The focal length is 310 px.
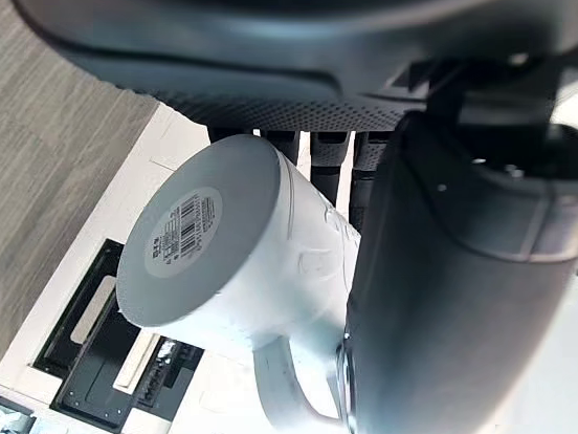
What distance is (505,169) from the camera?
1.57 inches

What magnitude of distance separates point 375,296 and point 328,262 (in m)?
0.031

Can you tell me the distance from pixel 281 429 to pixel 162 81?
0.283 feet

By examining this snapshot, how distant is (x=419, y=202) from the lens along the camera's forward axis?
4.5 centimetres

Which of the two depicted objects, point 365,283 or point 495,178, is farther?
point 365,283

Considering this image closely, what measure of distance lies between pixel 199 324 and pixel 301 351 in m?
0.030

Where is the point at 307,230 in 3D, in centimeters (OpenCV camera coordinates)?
(0.5, 0.3, 8.4)

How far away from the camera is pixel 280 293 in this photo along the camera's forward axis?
8.0 centimetres

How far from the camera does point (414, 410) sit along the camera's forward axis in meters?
0.060

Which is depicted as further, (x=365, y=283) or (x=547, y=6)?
(x=365, y=283)

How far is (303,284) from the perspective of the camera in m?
0.083

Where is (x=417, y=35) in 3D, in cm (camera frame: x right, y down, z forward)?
(1.8, -2.5, 4.2)

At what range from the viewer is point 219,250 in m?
0.080

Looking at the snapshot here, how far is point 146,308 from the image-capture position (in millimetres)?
88

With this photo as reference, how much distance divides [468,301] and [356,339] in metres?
0.028

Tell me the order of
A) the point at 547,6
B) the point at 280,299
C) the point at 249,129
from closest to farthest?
the point at 547,6, the point at 280,299, the point at 249,129

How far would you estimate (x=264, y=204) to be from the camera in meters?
0.079

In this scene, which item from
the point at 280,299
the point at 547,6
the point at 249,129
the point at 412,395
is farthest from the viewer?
the point at 249,129

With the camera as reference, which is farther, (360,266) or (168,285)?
(168,285)

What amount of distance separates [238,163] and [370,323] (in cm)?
6.0

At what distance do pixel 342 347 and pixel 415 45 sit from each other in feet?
0.245

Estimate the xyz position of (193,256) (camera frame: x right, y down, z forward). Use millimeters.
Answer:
(-25, 10, 85)

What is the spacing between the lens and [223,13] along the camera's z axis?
0.043 m
